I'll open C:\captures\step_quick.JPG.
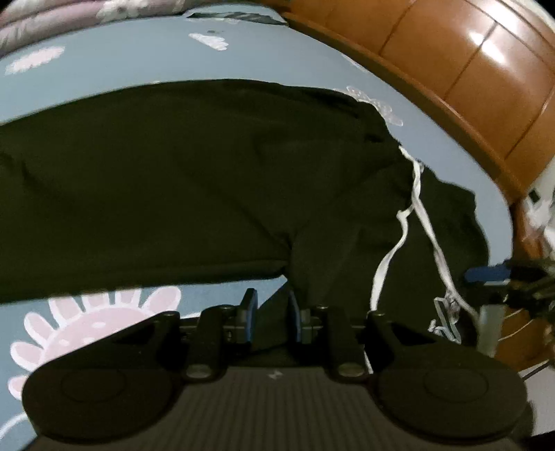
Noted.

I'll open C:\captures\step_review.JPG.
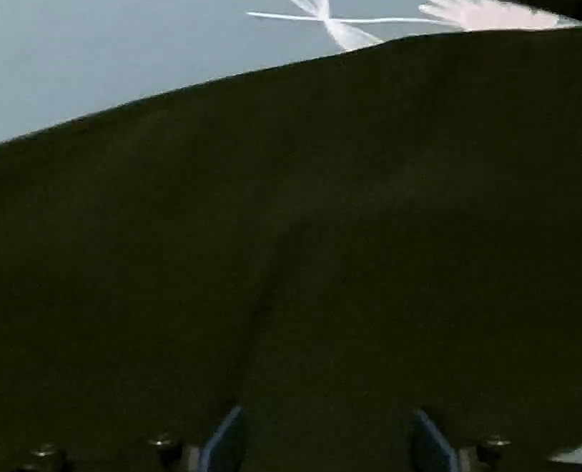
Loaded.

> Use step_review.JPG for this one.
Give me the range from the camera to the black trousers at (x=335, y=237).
19.9 centimeters.
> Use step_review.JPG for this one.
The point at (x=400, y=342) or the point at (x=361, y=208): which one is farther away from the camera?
The point at (x=361, y=208).
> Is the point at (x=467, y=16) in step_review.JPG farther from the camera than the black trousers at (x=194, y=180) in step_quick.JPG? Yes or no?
Yes.
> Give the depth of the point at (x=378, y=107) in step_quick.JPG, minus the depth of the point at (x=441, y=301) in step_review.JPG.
28.8 centimeters.
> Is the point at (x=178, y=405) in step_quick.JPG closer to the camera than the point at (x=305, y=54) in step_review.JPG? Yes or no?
Yes.
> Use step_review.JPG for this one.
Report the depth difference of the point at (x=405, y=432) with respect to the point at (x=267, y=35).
-13.2 centimeters.
